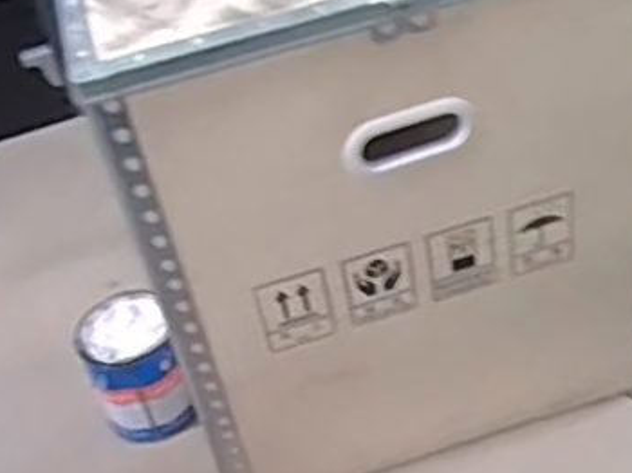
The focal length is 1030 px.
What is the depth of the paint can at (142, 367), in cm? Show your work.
Opposite edges: (110, 296), (159, 442)
Physical size ≈ 16.1 cm
Apparent size = √((159 − 110)² + (442 − 296)²) = 154 px
Depth = focal length × physical size ÷ apparent size = 1030 × 16.1 ÷ 154 = 107.7 cm
